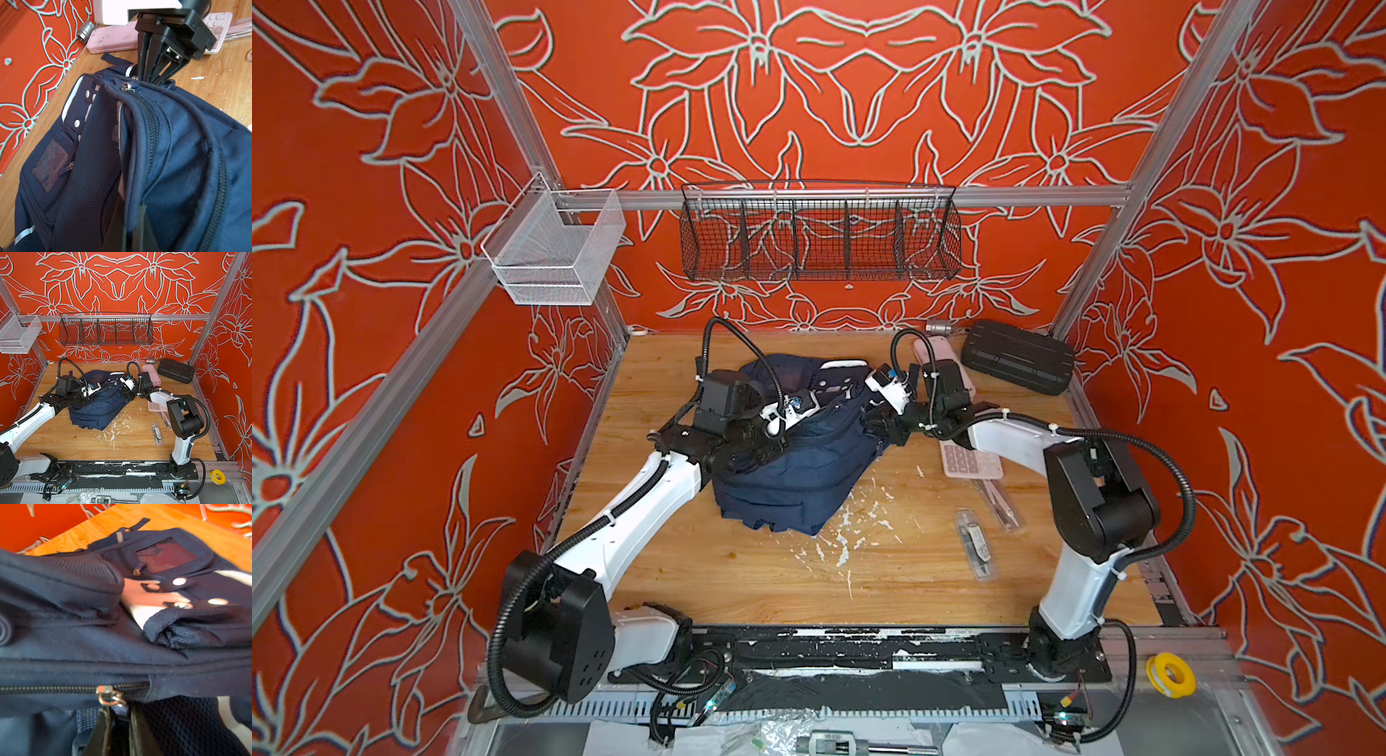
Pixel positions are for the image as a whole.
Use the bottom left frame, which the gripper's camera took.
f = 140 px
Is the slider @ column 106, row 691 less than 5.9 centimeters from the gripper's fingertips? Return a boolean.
true

